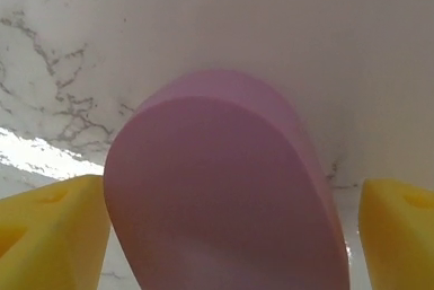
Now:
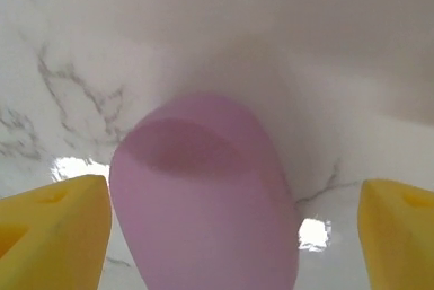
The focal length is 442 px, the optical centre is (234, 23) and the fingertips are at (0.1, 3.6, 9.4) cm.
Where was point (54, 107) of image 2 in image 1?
out of view
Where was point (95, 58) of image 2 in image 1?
[54, 5]
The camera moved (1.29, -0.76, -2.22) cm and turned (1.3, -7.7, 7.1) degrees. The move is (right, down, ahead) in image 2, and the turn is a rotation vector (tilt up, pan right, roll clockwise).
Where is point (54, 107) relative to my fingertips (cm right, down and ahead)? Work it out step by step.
Match in image 1: out of view, so can't triangulate
Depth ~ 13.9 cm
Right of the camera = (x - centre x) * depth / focal length = (54 - 234) * 13.9 / 442 = -5.7 cm
Down from the camera = (y - centre y) * depth / focal length = (107 - 23) * 13.9 / 442 = 2.6 cm
From the fingertips = (right, down, depth) - fingertips = (-5.7, 2.6, 13.9) - (0.1, 3.6, 9.4) = (-5.8, -1.0, 4.5) cm
Is that point where the fingertips would close? no
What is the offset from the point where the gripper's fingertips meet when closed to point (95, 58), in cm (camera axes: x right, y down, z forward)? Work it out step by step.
Match in image 1: (54, 5)
Lens distortion: small
Corrected for the turn = (54, 5) rotated by (-1.3, 7.7, -7.1) degrees = (120, 33)
Parallax in x = 120 - 95 = 25 px
Pixels from centre = 120 - 234 = -114 px
Depth = (focal length * move right - pixels from centre * move ahead) / parallax = (442 * 1.29 - (-114) * (-2.22)) / 25 = (570.18 - 253.08) / 25 = 317.1 / 25 = 12.7 cm
Right of the camera = (x - centre x) * depth / focal length = (95 - 234) * 12.7 / 442 = -4.0 cm
Down from the camera = (y - centre y) * depth / focal length = (58 - 23) * 12.7 / 442 = 1.0 cm
From the fingertips = (right, down, depth) - fingertips = (-4.0, 1.0, 12.7) - (0.1, 3.6, 9.4) = (-4.1, -2.6, 3.3) cm
Is that point where the fingertips would close? no
